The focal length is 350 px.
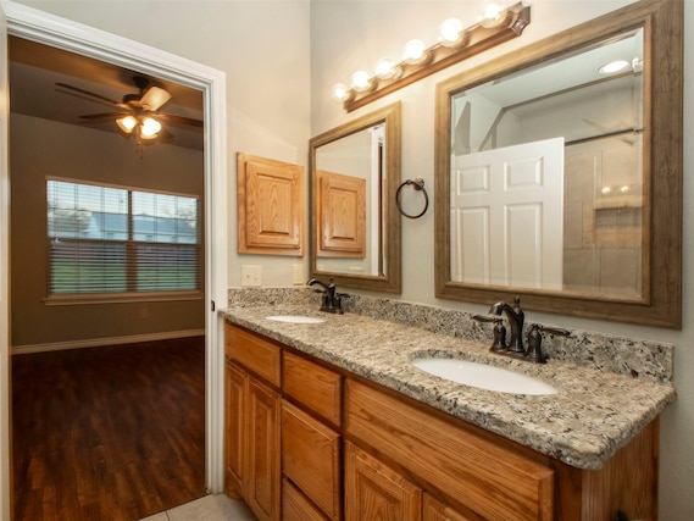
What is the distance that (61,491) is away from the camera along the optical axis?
1663 mm

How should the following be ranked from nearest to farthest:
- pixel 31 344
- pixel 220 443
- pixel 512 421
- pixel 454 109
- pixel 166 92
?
pixel 512 421 → pixel 454 109 → pixel 220 443 → pixel 166 92 → pixel 31 344

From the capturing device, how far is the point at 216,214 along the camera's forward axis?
1724mm

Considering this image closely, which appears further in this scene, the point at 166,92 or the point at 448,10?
the point at 166,92

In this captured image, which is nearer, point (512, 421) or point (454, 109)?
point (512, 421)

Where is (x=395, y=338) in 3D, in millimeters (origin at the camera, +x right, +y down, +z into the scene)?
(169, 274, 1232)

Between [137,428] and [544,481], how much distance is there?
2570 millimetres

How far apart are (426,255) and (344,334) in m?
0.48

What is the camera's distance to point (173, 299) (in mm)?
4864

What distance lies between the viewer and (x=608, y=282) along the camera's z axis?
38.2 inches

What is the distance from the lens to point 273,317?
64.9 inches

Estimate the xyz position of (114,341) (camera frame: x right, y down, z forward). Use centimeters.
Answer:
(-302, 104, 443)

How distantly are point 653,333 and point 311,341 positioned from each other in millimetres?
915

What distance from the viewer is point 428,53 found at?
1377 mm

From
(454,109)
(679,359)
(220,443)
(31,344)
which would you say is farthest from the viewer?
(31,344)

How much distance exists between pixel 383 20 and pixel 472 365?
1.54m

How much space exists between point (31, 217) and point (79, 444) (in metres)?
3.11

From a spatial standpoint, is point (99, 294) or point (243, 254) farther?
point (99, 294)

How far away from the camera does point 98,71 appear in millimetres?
2394

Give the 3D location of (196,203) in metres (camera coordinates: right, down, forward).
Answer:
(-2.19, -0.83, 5.03)

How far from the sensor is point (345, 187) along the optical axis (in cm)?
184

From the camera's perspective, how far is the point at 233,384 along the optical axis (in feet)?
5.36

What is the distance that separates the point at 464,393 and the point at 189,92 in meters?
2.85
